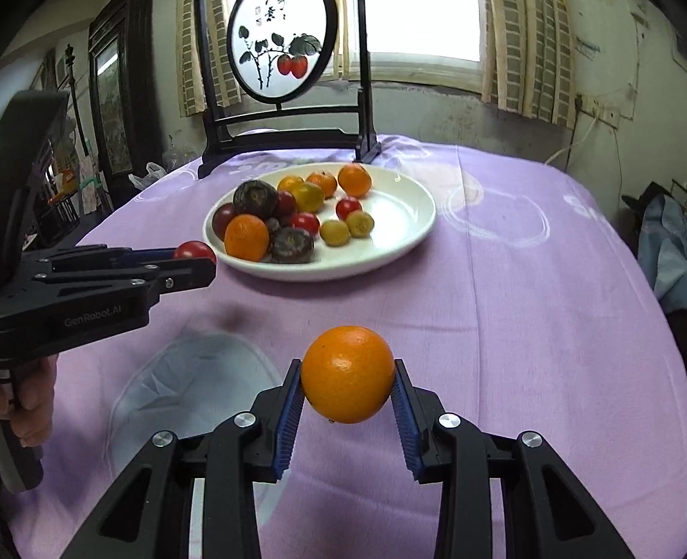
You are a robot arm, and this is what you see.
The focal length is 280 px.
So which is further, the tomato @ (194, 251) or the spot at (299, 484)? the tomato @ (194, 251)
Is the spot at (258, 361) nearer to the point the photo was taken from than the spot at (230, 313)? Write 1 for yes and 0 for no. 1
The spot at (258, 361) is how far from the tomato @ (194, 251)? 0.088 m
